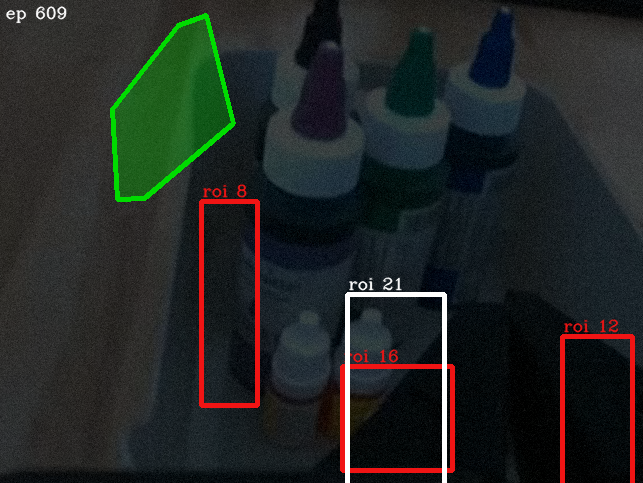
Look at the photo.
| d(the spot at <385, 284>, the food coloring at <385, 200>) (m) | 0.03 |
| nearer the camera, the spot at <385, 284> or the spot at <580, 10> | spot at <385, 284> |
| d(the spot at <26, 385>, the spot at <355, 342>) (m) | 0.11 |
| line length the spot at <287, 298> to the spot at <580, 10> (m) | 0.48 |
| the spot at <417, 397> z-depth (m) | 0.07 |
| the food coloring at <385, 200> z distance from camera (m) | 0.23 |
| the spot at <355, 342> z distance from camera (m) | 0.22 |
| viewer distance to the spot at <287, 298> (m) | 0.22 |
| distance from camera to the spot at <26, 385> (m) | 0.25 |
